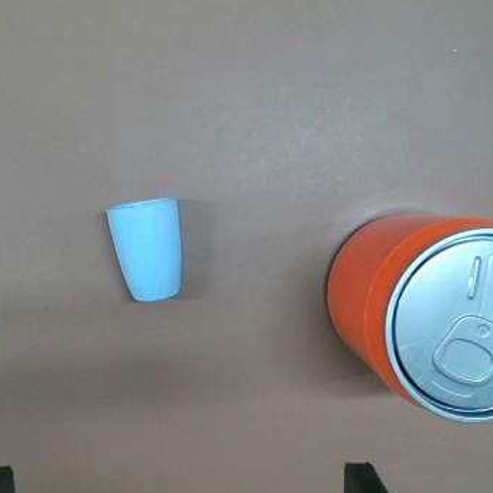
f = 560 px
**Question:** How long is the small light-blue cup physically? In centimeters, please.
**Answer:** Roughly 10.9 cm.

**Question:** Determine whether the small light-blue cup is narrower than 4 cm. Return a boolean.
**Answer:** False

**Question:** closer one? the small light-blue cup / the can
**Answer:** The can.

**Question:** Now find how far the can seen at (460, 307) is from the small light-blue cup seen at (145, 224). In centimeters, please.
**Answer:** Roughly 32.1 cm.

